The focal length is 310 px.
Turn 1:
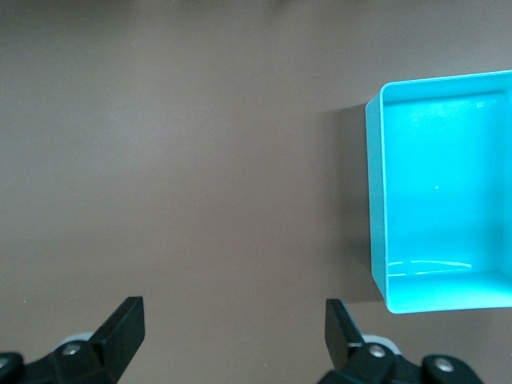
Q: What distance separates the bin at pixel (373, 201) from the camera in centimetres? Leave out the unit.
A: 48.7
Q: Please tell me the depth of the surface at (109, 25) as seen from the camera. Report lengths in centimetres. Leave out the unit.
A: 50.3
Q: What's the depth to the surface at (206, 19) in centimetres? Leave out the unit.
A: 49.4
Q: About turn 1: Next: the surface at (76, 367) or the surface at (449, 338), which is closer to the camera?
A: surface at (76, 367)
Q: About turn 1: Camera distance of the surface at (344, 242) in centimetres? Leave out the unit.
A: 53.3
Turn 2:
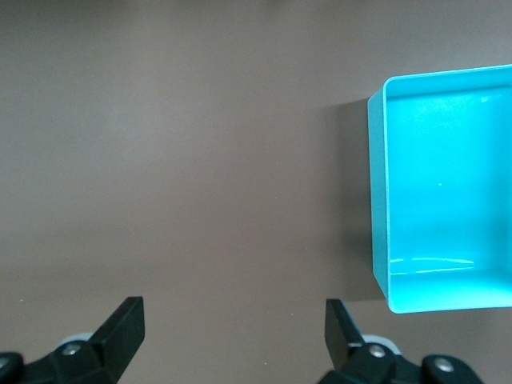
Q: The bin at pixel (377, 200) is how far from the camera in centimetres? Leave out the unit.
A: 46.8
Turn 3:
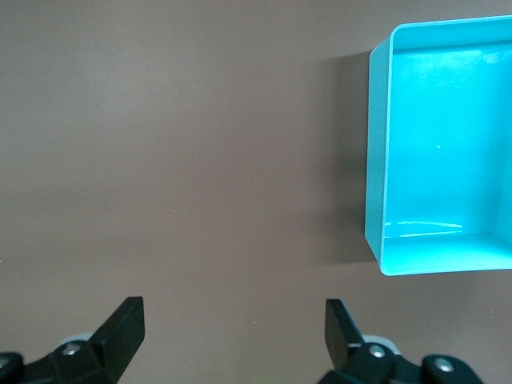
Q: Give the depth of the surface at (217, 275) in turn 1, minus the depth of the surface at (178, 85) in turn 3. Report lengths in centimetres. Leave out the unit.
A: 8.9
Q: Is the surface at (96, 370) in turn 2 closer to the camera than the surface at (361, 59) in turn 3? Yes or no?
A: Yes.
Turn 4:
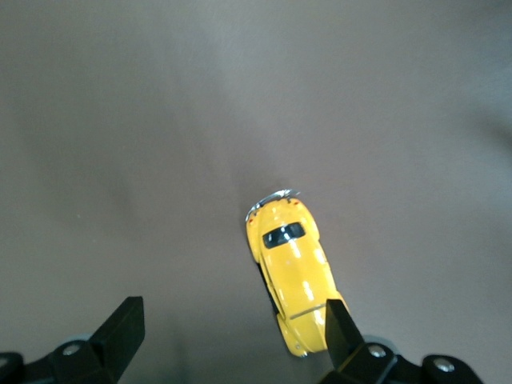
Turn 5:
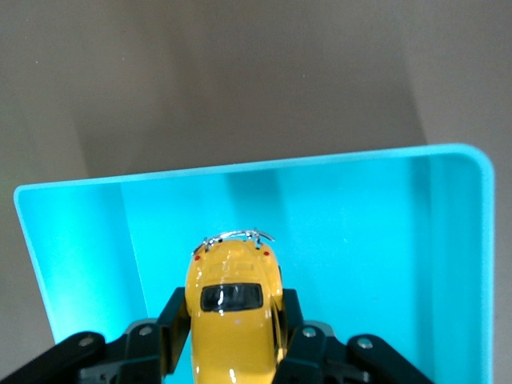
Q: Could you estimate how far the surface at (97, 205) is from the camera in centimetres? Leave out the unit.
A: 32.1
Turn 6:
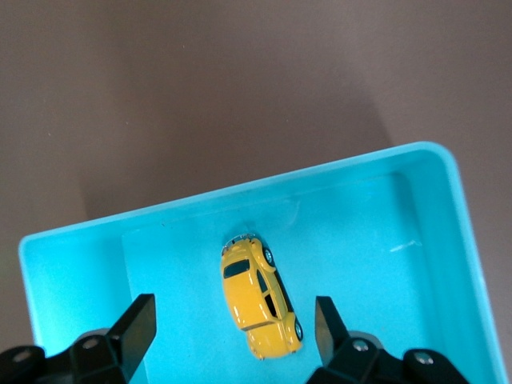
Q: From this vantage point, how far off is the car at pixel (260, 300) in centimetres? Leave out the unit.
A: 25.5
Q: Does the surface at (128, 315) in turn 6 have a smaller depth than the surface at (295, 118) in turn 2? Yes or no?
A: Yes.
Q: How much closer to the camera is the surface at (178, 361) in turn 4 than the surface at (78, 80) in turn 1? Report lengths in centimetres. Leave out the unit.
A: 29.8
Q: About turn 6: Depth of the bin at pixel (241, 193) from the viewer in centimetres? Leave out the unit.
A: 22.9
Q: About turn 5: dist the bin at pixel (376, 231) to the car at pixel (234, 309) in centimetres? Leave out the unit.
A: 15.8
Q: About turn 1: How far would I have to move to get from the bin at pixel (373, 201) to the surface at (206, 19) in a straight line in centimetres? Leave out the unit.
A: 39.4
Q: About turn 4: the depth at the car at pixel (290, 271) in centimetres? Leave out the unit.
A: 19.6
